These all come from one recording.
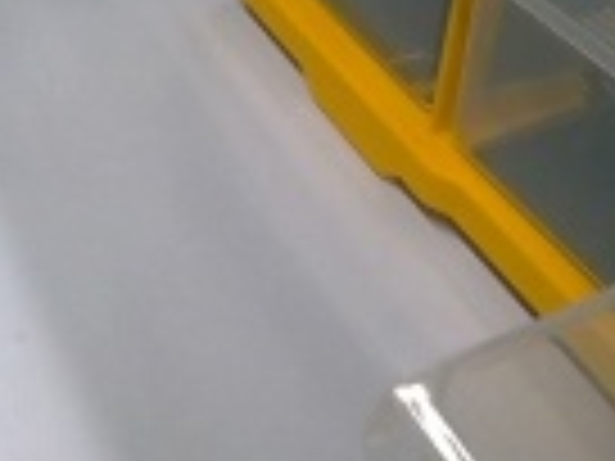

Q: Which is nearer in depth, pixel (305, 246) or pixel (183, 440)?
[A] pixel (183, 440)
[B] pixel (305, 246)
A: A
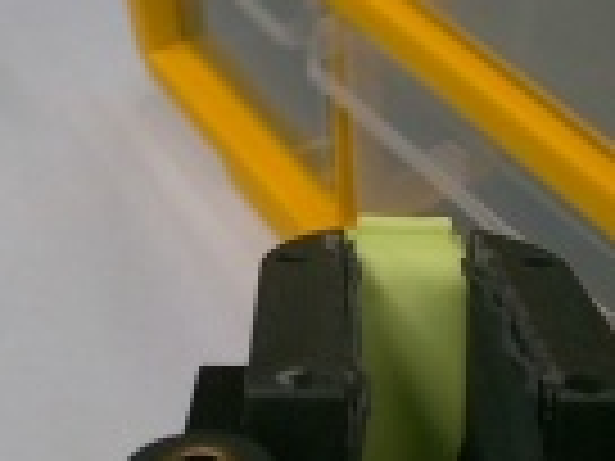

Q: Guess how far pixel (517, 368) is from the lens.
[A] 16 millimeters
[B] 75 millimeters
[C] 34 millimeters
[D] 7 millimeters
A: B
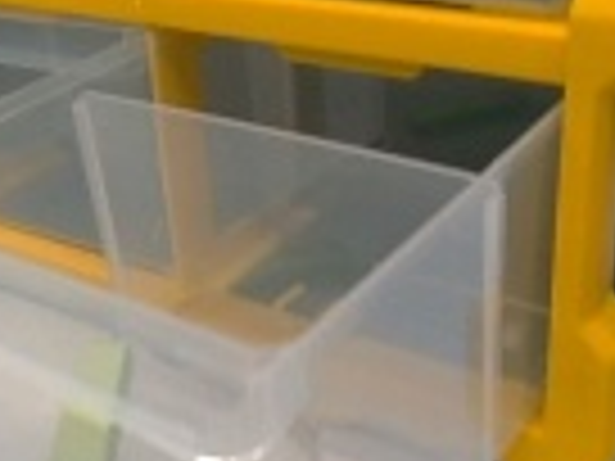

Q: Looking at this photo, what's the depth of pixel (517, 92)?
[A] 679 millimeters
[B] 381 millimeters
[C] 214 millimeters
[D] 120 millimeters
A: C
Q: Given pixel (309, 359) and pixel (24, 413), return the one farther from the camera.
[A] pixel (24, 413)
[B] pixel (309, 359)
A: A
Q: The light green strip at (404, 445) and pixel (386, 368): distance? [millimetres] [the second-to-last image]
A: 7 millimeters
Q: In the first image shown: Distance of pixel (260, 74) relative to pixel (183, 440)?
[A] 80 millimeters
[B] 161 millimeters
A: B
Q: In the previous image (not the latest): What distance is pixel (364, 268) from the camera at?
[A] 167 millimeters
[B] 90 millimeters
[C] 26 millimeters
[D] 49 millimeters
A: B
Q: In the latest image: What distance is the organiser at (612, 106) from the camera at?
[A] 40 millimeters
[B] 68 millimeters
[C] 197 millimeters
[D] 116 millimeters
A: C
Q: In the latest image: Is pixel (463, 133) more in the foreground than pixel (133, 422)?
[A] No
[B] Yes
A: A
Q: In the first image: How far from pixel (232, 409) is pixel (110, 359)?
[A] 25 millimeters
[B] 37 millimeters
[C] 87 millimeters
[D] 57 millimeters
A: B
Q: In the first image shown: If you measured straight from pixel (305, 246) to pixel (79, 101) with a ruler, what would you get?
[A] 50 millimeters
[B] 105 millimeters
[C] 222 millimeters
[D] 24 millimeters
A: B
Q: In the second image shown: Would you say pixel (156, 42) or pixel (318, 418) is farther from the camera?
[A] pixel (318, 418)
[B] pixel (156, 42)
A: B
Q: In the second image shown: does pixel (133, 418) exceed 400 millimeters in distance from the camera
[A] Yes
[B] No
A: B
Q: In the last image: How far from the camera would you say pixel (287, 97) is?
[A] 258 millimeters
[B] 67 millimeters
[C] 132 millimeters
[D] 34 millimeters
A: A
